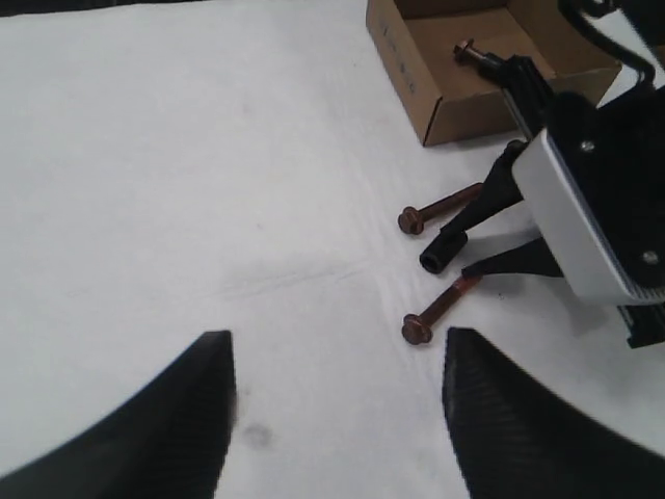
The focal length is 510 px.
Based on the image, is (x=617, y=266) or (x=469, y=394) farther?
(x=617, y=266)

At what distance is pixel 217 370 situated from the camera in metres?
0.096

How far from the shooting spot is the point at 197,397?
0.086 m

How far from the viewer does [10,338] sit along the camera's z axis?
0.982 feet

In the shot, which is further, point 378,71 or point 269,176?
point 378,71

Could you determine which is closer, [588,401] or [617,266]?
[617,266]

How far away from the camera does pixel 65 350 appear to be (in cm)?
29.7

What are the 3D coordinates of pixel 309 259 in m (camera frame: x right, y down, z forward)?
(-0.016, 0.021, 0.339)

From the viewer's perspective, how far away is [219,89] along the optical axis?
41.7 centimetres

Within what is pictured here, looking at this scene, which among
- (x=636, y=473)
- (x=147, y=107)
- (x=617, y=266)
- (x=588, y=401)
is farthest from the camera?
(x=147, y=107)

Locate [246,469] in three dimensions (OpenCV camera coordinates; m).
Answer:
(-0.045, 0.127, 0.270)

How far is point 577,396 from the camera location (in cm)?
30.2

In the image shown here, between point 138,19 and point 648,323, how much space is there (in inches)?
17.55

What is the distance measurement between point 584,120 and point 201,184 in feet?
0.845

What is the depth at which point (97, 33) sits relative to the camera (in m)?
0.441

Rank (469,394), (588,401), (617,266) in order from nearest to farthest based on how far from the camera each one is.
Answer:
(469,394) → (617,266) → (588,401)

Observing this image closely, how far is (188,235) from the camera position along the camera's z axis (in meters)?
0.344

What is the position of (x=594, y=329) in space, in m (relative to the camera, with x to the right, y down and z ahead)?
(0.165, 0.064, 0.325)

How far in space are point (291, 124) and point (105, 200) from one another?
14.6cm

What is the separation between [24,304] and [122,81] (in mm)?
193

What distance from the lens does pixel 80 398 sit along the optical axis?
28.4 centimetres

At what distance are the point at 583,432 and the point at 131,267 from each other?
0.990ft

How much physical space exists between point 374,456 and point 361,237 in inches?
5.43
